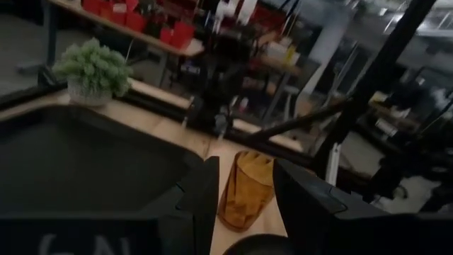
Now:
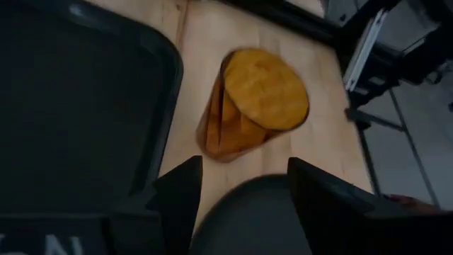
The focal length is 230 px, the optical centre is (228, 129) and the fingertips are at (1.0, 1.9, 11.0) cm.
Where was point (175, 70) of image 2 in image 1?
[202, 163]
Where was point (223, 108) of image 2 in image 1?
[237, 180]
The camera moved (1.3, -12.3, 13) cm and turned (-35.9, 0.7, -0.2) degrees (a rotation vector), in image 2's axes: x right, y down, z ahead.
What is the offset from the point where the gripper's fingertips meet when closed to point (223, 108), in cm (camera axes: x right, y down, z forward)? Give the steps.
In image 1: (237, 180)
Lens distortion: small
Without the rotation = (237, 180) rotated by (35.9, -0.7, 0.2) degrees = (235, 30)
Parallax in y = 30 − 108 = -78 px
Pixels from centre = 30 − 129 = -99 px
Depth = (focal length × move down − pixels from centre × move ahead) / parallax = (230 × (-12.3) − (-99) × 13) / (-78) = (-2829 − (-1287)) / (-78) = -1542 / (-78) = 19.8 cm
Right of the camera = (x − centre x) × depth / focal length = (223 − 228) × 19.8 / 230 = -0.4 cm
Down from the camera = (y − centre y) × depth / focal length = (108 − 129) × 19.8 / 230 = -1.8 cm
Offset = (right, down, depth) − fingertips = (-0.4, -1.8, 19.8) − (1.0, 1.9, 11.0) = (-1.4, -3.7, 8.8) cm
Would closing now pinch that exact spot? no
